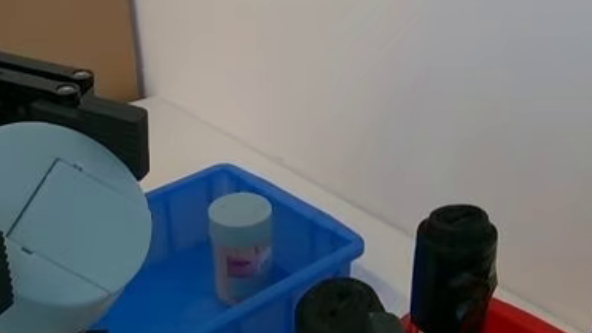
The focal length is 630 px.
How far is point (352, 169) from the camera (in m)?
0.624
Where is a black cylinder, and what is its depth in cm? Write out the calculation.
Pixel: (457, 239)
Endpoints: (413, 290), (491, 295)
Size in the image = √((491 − 413)² + (295 − 290)²) = 78 px
Real size ≈ 3.9 cm
Distance = focal length × real size / size in the image = 630 × 3.9 / 78 = 31.5 cm
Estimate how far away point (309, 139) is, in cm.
66.7
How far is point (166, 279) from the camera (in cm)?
54.5
